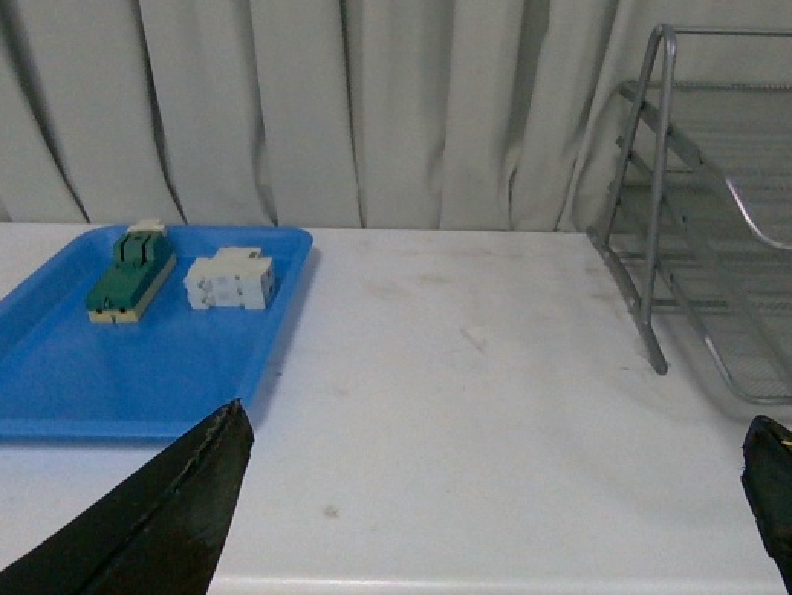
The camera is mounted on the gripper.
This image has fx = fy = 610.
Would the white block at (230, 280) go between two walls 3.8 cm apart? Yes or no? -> no
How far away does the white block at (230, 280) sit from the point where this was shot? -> 57.9 cm
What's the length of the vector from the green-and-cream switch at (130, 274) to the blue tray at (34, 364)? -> 12.1 cm
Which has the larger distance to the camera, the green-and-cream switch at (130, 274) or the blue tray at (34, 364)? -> the green-and-cream switch
